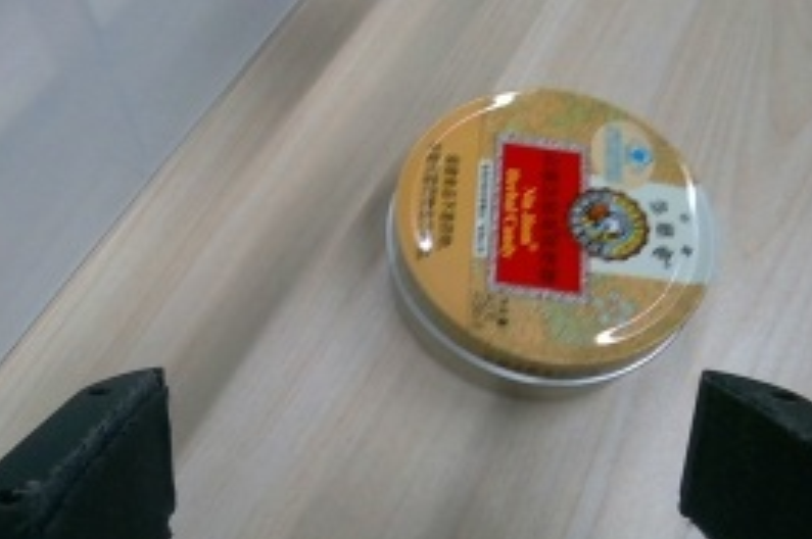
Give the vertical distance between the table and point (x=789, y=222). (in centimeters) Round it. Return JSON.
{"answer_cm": 0}

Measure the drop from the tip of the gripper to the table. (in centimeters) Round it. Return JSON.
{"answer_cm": 4}

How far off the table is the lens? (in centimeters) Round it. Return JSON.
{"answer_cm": 14}

